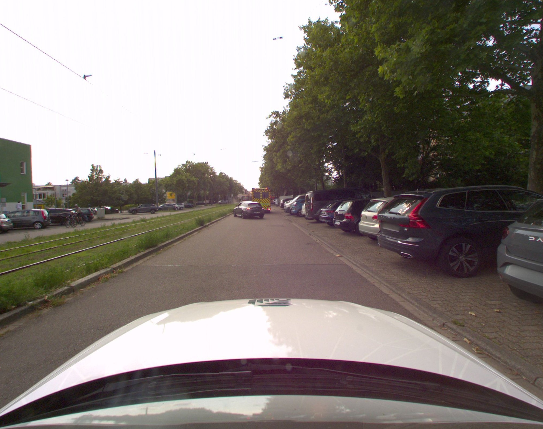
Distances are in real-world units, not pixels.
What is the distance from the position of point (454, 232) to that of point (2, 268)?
10.4m

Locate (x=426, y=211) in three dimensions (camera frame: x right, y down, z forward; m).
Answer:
(2.93, -0.07, 5.02)

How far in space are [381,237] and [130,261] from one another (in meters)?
6.02

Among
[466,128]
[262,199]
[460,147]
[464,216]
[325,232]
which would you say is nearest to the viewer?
[464,216]

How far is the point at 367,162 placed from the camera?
33009mm

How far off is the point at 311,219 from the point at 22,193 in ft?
120

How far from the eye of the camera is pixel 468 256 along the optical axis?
4906 millimetres

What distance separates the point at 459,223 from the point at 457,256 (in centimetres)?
60

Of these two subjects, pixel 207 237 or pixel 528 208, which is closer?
pixel 528 208

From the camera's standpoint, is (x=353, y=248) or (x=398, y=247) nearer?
(x=398, y=247)

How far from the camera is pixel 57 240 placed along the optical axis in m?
10.9

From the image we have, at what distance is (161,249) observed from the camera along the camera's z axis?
8182 mm

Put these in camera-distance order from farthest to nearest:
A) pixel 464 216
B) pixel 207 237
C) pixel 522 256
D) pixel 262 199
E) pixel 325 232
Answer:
1. pixel 262 199
2. pixel 325 232
3. pixel 207 237
4. pixel 464 216
5. pixel 522 256

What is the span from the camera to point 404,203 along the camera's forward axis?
516cm

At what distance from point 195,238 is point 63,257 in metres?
4.39

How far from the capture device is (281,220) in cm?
2011

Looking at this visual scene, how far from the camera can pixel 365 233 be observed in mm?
8592

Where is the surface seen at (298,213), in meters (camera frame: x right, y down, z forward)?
(2.30, -0.13, 22.71)

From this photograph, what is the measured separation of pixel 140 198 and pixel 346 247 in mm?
54468

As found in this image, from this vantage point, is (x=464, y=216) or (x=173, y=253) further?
(x=173, y=253)

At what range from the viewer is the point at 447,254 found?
4994 mm

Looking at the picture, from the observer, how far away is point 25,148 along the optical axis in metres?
31.4

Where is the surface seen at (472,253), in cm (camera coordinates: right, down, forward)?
(368, 70, 491)
